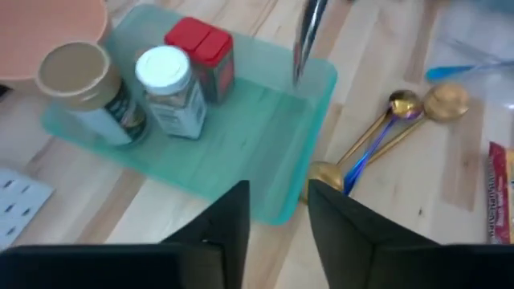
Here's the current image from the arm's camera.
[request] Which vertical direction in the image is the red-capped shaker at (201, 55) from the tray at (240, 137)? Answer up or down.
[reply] Up.
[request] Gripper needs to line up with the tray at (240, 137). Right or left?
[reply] Left.
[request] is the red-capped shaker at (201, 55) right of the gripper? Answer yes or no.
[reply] No.
